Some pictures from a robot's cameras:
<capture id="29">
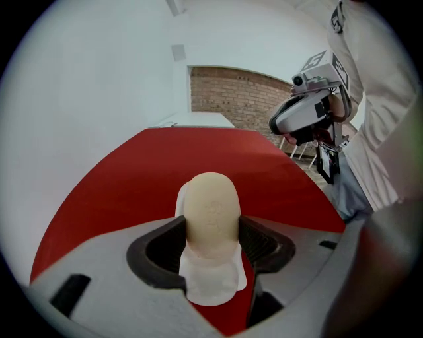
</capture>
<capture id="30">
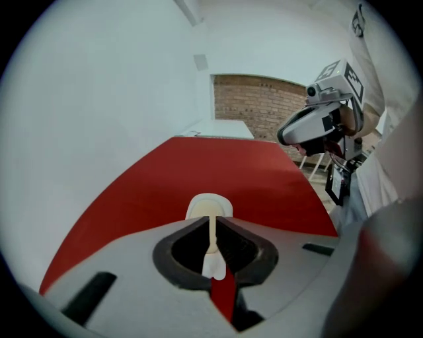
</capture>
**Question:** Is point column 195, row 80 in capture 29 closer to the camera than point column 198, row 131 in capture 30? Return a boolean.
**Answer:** False

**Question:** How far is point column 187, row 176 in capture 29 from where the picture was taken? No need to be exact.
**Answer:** 26 cm

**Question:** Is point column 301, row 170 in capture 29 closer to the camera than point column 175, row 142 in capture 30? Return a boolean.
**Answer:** True

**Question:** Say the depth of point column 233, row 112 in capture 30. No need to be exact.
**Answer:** 160 cm

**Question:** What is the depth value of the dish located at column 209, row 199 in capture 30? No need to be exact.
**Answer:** 18 cm

